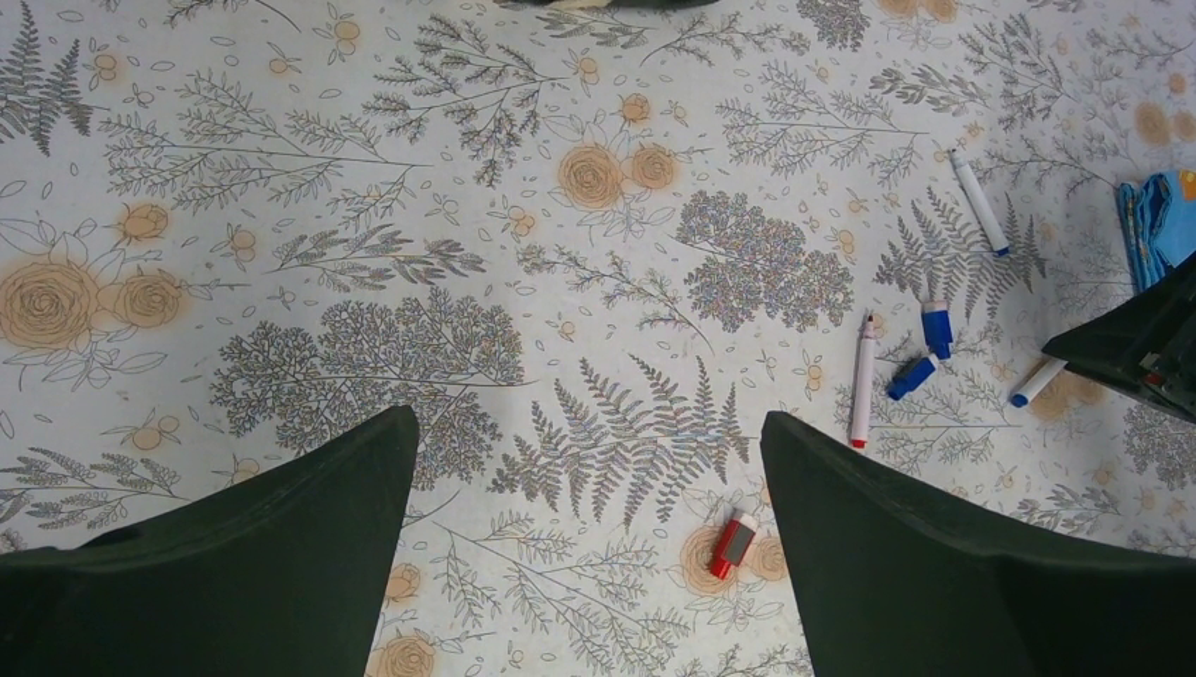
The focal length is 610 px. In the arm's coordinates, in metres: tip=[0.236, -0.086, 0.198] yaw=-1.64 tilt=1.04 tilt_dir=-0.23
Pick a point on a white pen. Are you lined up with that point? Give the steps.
White pen: at (965, 175)
Spot straight below the gripper: (502, 428)
Gap right in the picture ≈ 0.325 m
Gap up in the picture ≈ 0.181 m
Picture right, in the arm's axes = (cos(yaw), sin(yaw)) = (cos(-1.64), sin(-1.64)) = (-0.069, -0.998)
Picture up, in the arm's axes = (-sin(yaw), cos(yaw)) = (0.998, -0.069)
Move = gap right * picture right + gap up * picture up = 0.325 * (-0.069, -0.998) + 0.181 * (0.998, -0.069) = (0.158, -0.337) m
New position = tip + move = (0.236, -0.086) + (0.158, -0.337) = (0.394, -0.423) m
Length of the move = sqrt(0.158^2 + (-0.337)^2) = 0.372 m
Lined up (within 0.02 m)? 0.372 >= 0.02, so no
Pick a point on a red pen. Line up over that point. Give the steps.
Red pen: at (736, 536)
Spot straight below the gripper: (502, 428)
Gap right in the picture ≈ 0.135 m
Gap up in the picture ≈ -0.062 m
Picture right, in the arm's axes = (cos(yaw), sin(yaw)) = (cos(-1.64), sin(-1.64)) = (-0.069, -0.998)
Picture up, in the arm's axes = (-sin(yaw), cos(yaw)) = (0.998, -0.069)
Move = gap right * picture right + gap up * picture up = 0.135 * (-0.069, -0.998) + (-0.062) * (0.998, -0.069) = (-0.071, -0.130) m
New position = tip + move = (0.236, -0.086) + (-0.071, -0.130) = (0.165, -0.216) m
Length of the move = sqrt((-0.071)^2 + (-0.130)^2) = 0.148 m
Lined up to begin with (within 0.02 m)? 0.148 >= 0.02, so no
